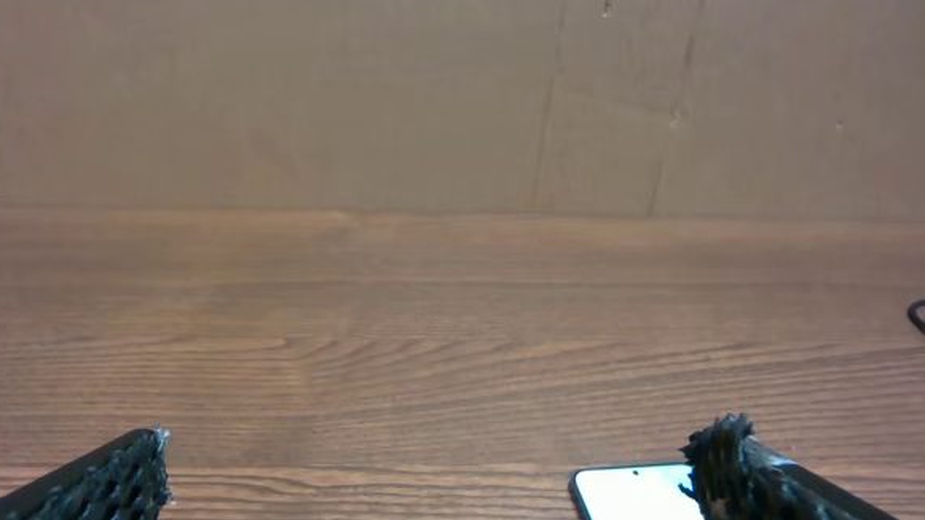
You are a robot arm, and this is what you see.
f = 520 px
Which horizontal and vertical shift centers the end effector on the phone?
(A) right 12.0 cm, then up 16.2 cm (B) left 12.0 cm, then down 16.2 cm (C) left 12.0 cm, then up 16.2 cm (D) right 12.0 cm, then down 16.2 cm
D
Along the approach vector, what's the offset from the TCP to the phone?
(A) 6.1 cm (B) 11.6 cm
B
